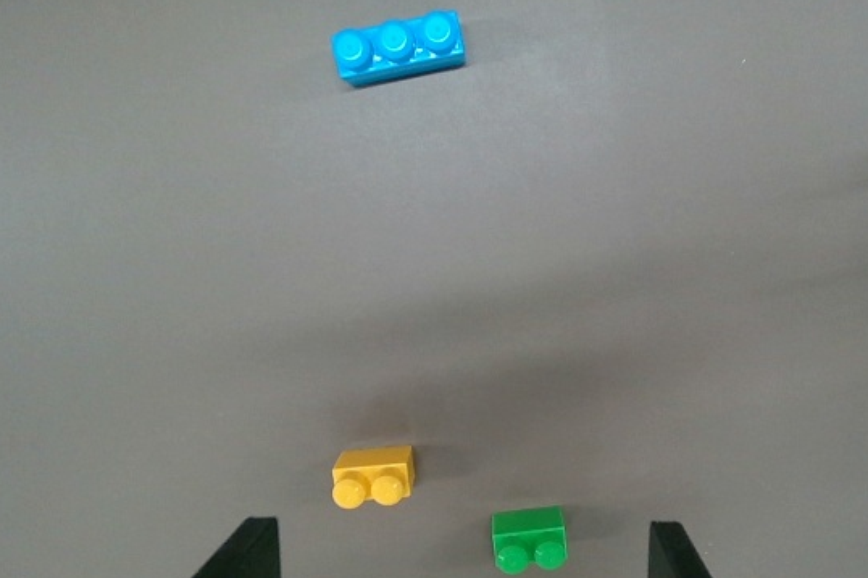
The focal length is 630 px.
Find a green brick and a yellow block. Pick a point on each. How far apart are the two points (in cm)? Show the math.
Green brick: pixel (528, 536), depth ≈ 54.0 cm
Yellow block: pixel (367, 475), depth ≈ 51.8 cm
Difference across the image ≈ 14.7 cm
Depth difference = 54.0 − 51.8 = 2.2 cm
Distance = √(difference across the image² + depth difference²) = √(14.7² + 2.2²) = 14.9 cm
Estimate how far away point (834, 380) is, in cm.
56.5
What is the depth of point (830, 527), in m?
0.593
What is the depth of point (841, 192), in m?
0.533
